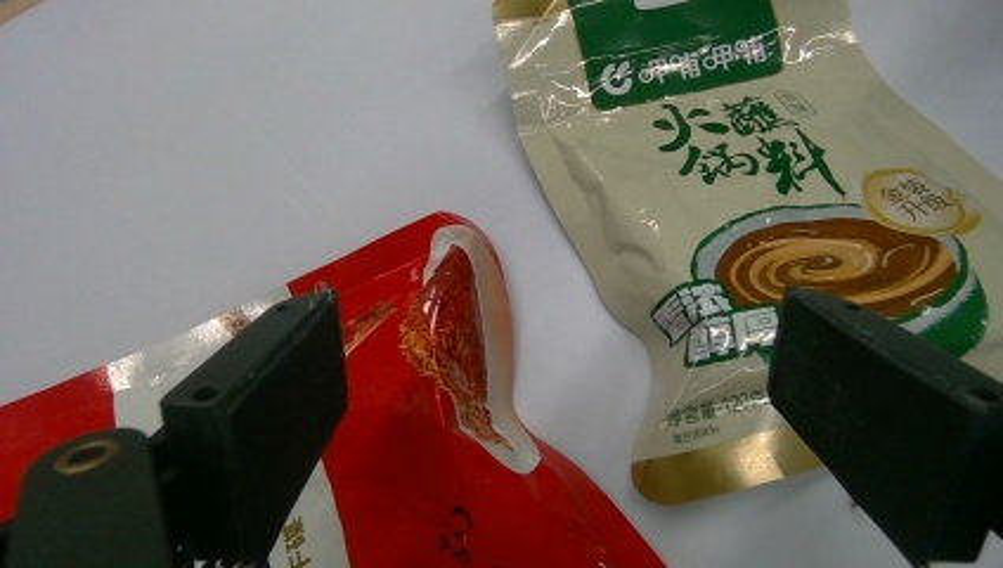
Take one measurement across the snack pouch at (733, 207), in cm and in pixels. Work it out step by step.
Actual size ≈ 12.2 cm
Opposite edges: (582, 258), (945, 136)
Apparent size = √((945 - 582)² + (258 - 136)²) = 383 px
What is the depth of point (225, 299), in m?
0.172
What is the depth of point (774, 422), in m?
0.117
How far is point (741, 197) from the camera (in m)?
0.145
